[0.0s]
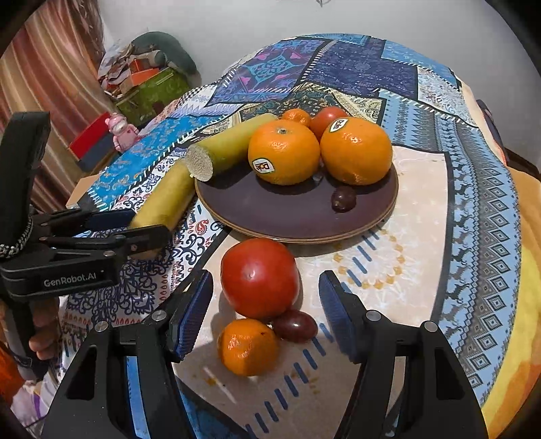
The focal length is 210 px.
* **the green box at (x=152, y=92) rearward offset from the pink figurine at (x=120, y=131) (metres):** 0.345
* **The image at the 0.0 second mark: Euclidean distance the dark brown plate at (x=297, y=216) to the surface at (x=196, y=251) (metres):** 0.085
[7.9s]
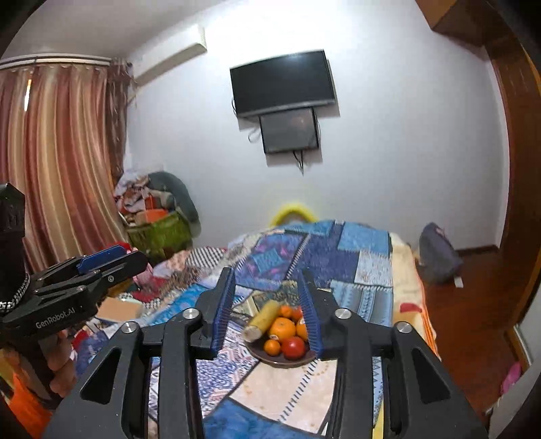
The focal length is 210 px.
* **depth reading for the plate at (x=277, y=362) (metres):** 0.340
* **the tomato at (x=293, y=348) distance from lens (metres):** 0.351
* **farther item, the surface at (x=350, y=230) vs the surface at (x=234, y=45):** surface at (x=234, y=45)
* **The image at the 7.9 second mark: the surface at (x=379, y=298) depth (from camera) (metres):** 0.473
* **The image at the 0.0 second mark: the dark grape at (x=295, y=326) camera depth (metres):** 0.108
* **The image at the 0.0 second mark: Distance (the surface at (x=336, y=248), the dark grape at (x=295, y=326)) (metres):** 0.063
